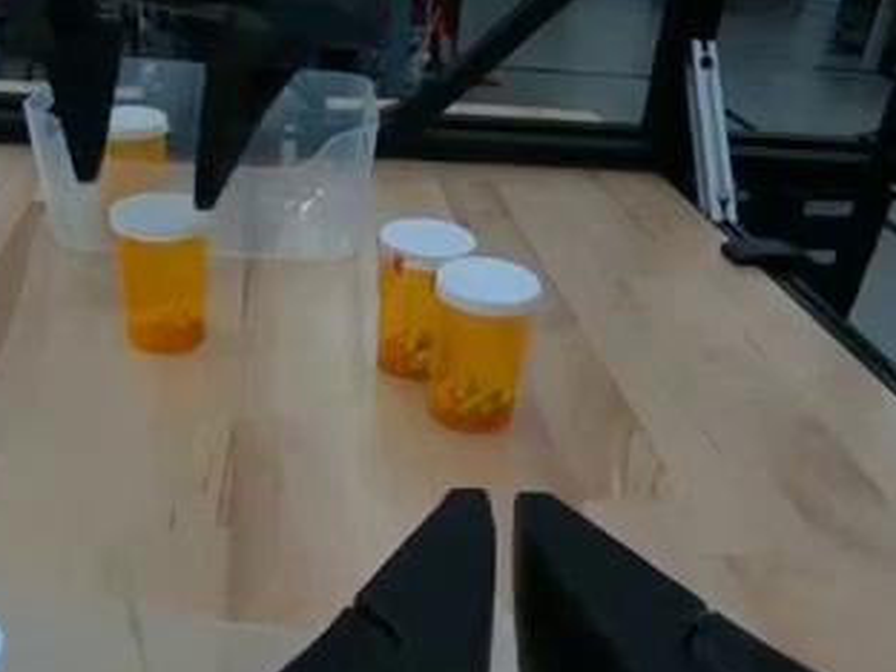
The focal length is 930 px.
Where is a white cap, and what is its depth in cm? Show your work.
Location: (483, 285)
Opposite edges: (437, 285), (541, 285)
Size in the image = 541 - 437 = 104 px
Physical size ~ 4.4 cm
Depth = focal length * physical size / size in the image = 930 * 4.4 / 104 = 39.3 cm
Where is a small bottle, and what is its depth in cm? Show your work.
Location: (417, 242)
Opposite edges: (424, 378), (428, 220)
Size in the image = sqrt((428 - 424)**2 + (378 - 220)**2) = 158 px
Physical size ~ 7.6 cm
Depth = focal length * physical size / size in the image = 930 * 7.6 / 158 = 44.7 cm
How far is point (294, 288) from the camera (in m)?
0.534
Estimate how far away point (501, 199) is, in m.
0.689
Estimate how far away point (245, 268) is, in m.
0.551
